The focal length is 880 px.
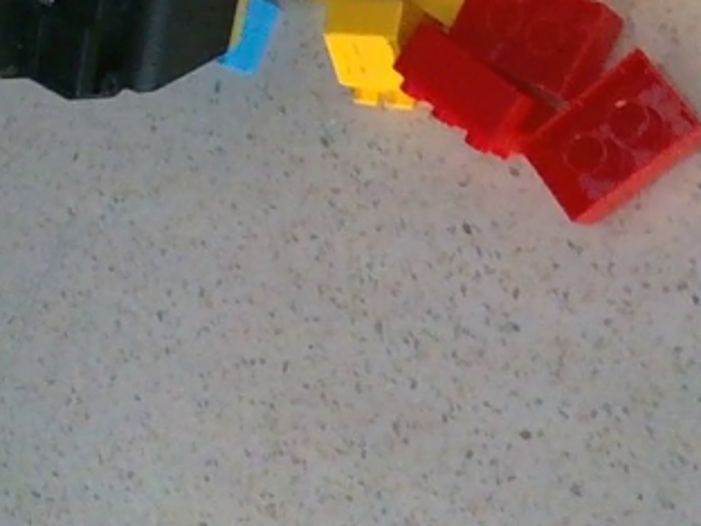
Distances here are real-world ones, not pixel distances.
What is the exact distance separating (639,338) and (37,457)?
0.999ft

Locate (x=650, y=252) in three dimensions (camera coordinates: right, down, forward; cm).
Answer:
(9.6, -0.3, 28.1)

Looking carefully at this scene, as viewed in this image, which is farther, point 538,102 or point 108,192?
point 108,192

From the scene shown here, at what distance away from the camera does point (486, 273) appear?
1.025 ft

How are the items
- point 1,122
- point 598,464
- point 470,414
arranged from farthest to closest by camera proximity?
point 1,122 > point 470,414 > point 598,464

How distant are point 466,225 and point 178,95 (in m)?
0.156

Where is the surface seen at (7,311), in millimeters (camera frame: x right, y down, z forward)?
(-178, 25, 458)

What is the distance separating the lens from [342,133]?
1.138ft

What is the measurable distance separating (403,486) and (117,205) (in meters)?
0.191

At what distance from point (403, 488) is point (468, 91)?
0.148 m

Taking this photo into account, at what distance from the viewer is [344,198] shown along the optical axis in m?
0.346

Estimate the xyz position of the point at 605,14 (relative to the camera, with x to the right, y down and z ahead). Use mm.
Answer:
(79, -77, 267)

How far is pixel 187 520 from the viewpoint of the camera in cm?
38.7

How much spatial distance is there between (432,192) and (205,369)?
0.431 feet

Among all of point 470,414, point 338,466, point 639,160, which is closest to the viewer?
point 639,160

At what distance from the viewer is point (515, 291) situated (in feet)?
1.005

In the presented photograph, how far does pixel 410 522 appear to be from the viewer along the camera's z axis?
1.073ft

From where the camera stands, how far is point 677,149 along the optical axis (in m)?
0.258

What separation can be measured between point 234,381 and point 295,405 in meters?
0.033

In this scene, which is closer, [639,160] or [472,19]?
[639,160]

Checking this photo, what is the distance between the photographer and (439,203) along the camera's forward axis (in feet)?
1.060

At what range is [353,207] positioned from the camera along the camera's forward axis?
34.3 cm

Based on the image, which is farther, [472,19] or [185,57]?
[472,19]
